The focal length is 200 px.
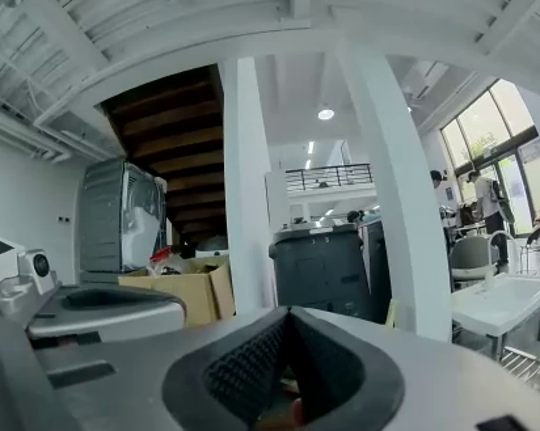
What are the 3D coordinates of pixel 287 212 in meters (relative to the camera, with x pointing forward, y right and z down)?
(2.352, 0.210, -0.030)

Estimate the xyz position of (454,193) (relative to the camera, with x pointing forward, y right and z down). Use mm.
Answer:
(4981, 6129, -710)

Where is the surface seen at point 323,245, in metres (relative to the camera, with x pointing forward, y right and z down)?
(1.085, 0.298, 0.173)

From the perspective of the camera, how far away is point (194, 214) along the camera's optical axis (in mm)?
2709

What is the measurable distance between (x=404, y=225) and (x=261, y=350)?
35.66 inches

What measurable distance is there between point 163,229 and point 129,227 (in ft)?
1.258

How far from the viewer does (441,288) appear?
687 mm

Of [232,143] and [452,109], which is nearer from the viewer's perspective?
[232,143]

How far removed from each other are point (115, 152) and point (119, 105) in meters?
0.591

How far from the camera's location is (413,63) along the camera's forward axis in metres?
3.273

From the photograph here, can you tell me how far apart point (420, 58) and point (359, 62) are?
0.883m

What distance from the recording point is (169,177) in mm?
2319

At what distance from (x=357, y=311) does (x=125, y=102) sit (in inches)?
101.78

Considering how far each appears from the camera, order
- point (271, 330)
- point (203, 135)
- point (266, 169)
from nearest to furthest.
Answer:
point (271, 330) → point (203, 135) → point (266, 169)

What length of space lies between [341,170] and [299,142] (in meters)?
1.701

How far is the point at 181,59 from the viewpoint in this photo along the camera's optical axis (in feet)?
3.872

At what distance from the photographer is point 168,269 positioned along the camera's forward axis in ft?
3.577

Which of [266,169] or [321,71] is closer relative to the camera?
[266,169]

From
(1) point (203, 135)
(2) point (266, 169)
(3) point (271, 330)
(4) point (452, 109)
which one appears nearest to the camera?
(3) point (271, 330)

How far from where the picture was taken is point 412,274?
719 mm

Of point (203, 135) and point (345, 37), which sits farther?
point (203, 135)

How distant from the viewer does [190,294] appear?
0.825 m

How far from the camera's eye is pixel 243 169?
3.829 ft
